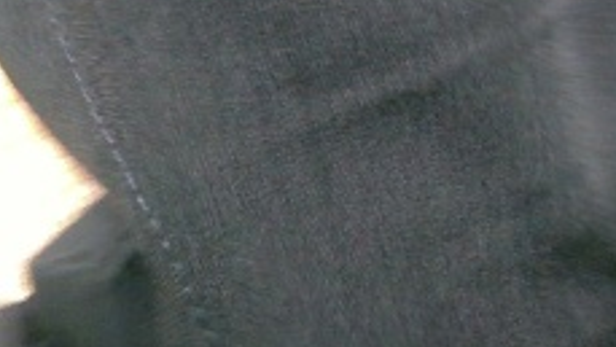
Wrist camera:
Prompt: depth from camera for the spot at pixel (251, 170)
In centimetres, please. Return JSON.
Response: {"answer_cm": 8.5}

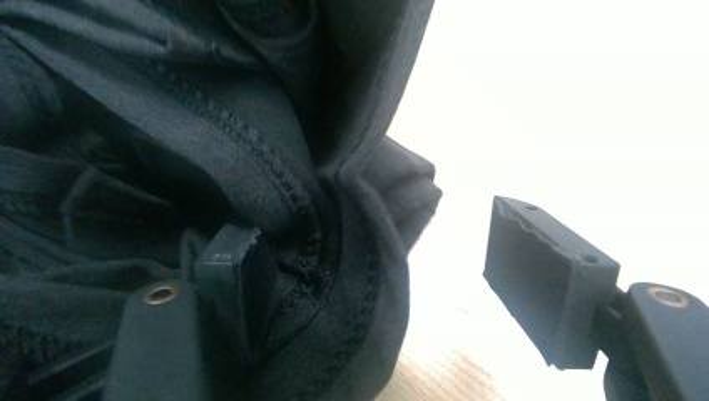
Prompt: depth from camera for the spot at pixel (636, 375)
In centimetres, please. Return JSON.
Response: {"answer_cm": 6.1}

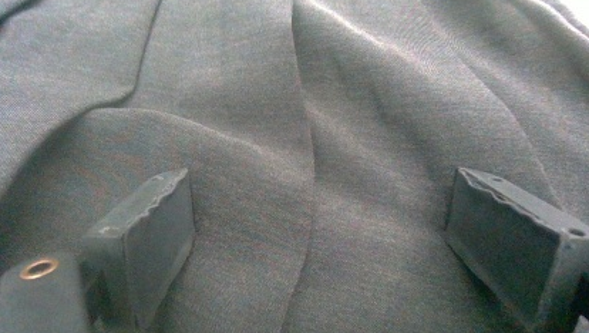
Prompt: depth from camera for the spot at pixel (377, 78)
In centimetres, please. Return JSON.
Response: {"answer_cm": 12.1}

